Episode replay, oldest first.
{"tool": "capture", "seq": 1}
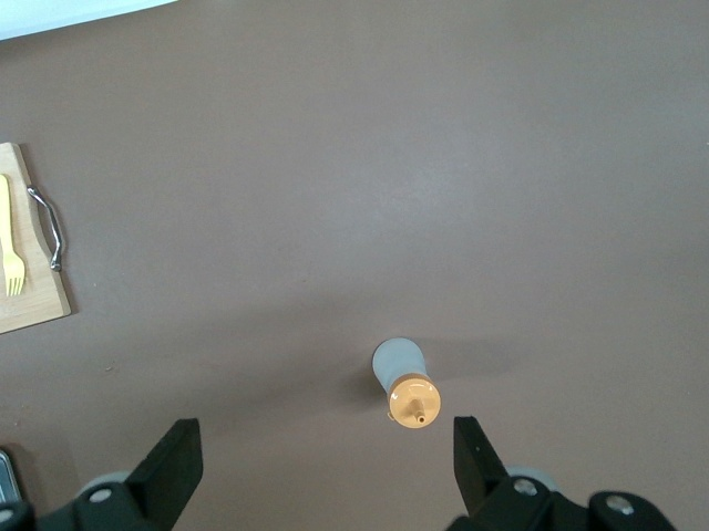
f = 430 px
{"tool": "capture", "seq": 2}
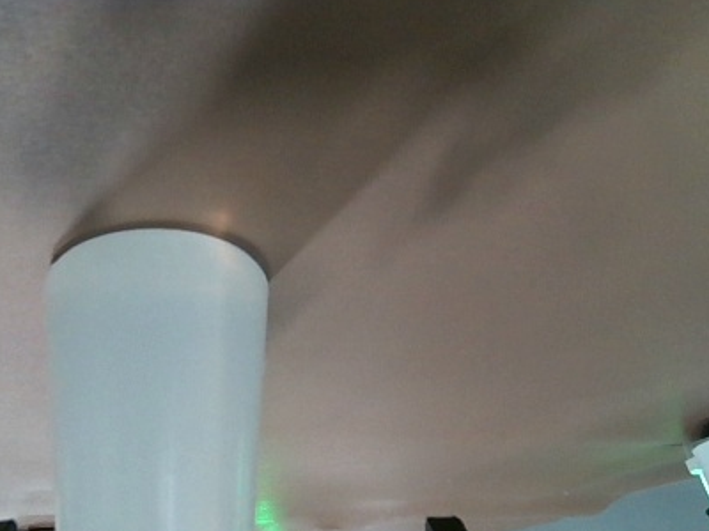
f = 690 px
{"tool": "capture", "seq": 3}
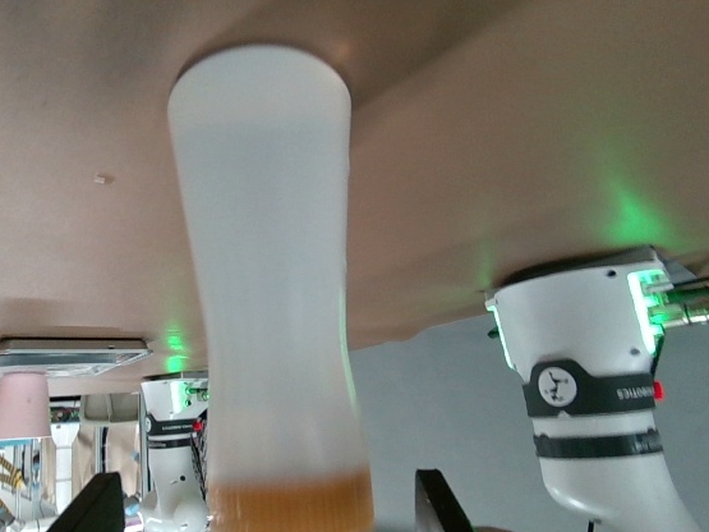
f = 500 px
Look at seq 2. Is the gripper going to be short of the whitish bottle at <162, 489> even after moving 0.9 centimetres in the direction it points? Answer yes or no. Yes.
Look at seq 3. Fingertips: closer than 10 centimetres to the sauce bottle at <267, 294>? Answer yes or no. Yes.
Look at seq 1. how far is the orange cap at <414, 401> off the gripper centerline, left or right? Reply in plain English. It's 7.2 centimetres to the right.
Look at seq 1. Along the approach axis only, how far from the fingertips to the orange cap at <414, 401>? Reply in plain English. About 26.1 centimetres, forward only.
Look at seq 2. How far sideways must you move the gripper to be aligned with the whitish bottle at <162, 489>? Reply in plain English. About 1.8 centimetres to the left.
